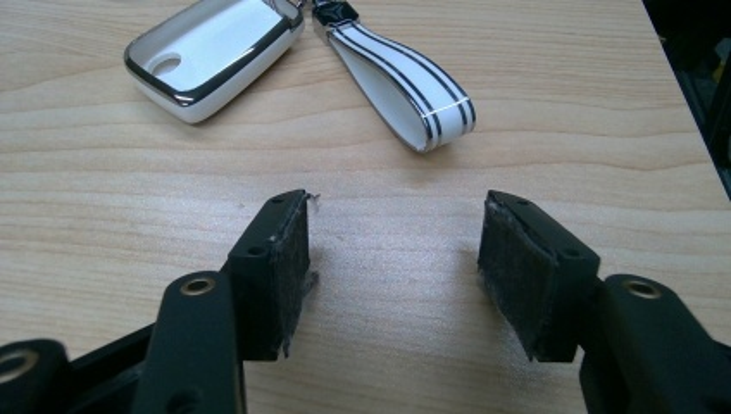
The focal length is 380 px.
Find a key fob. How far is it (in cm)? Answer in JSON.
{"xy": [211, 56], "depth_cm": 13.2}
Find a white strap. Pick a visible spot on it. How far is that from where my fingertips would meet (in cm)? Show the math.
Where the fingertips would meet: at (394, 228), depth: about 11.2 cm
White strap: at (406, 85), depth: about 11.8 cm
Forward = object depth - fingertip depth = 11.8 - 11.2 = 0.6 cm
Right of the fingertips: about 0.4 cm
Down from the fingertips: about -4.5 cm
Total distance = sqrt(forward^2 + right^2 + down^2) = sqrt(0.6^2 + 0.4^2 + (-4.5)^2) = 4.6 cm
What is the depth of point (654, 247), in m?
0.112
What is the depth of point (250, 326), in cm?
6.9
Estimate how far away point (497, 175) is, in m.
0.125
